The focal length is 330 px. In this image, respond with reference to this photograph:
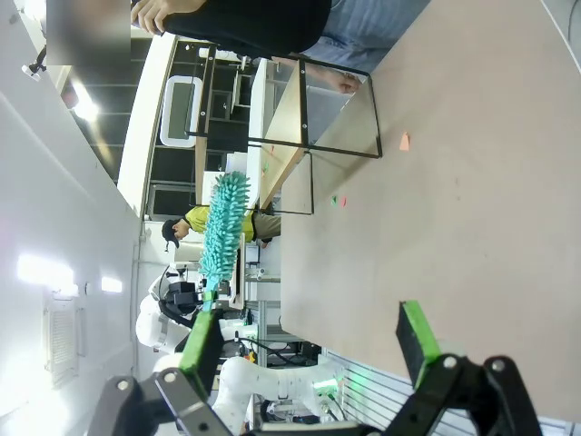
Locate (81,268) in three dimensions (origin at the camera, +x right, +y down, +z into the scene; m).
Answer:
(-2.307, 0.484, 3.041)

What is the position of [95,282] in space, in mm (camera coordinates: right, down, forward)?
(-2403, 708, 3464)

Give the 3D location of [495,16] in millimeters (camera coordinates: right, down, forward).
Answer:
(260, -264, 295)

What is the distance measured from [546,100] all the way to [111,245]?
4703mm

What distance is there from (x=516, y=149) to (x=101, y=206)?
14.078 feet

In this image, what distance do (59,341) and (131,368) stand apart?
98.98 inches

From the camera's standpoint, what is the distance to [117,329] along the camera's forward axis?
4.11m

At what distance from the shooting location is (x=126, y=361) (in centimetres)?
436.9

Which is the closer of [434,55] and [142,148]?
[434,55]

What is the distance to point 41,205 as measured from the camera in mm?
2199

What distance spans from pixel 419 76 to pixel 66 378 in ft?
11.67

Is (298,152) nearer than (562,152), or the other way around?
(562,152)

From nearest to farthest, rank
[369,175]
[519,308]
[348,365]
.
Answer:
[519,308] < [369,175] < [348,365]

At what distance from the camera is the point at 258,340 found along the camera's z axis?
7.624 feet

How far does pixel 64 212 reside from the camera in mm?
2642

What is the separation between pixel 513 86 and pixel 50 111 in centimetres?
311.3

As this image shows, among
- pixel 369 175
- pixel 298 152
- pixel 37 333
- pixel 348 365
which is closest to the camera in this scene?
pixel 298 152

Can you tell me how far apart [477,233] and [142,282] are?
5510 millimetres

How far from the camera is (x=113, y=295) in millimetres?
4049

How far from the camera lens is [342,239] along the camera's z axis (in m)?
0.75

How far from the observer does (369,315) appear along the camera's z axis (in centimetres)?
60.5

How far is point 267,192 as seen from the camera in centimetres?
81.9

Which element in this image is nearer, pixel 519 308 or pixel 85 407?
pixel 519 308
